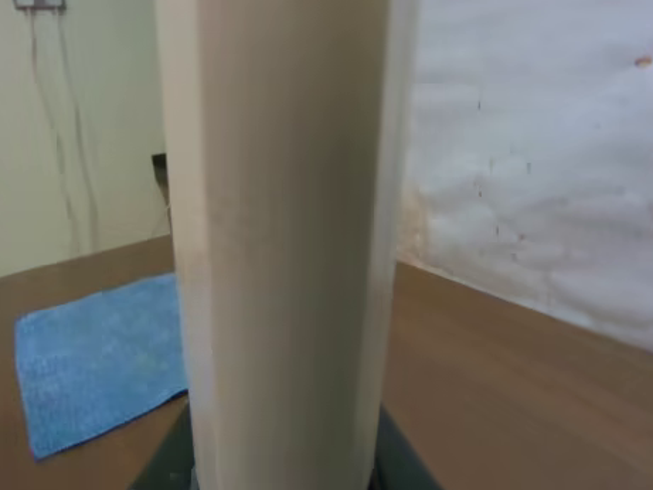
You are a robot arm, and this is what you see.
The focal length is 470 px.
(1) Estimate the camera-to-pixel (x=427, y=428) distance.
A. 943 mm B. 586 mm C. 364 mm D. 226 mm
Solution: C
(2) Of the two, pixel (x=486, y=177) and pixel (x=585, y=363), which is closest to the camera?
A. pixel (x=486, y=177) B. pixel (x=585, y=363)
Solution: B
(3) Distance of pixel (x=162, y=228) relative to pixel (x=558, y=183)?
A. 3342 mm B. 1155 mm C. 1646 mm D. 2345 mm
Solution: C
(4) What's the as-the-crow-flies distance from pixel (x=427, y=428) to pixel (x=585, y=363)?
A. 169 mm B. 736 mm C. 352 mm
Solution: A
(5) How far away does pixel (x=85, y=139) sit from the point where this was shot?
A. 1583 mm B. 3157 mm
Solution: A
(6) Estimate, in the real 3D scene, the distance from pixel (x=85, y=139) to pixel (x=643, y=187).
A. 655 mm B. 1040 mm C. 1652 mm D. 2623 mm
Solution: C
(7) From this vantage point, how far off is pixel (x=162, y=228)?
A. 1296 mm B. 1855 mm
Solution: B
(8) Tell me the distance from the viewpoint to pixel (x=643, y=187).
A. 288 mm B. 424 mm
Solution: B
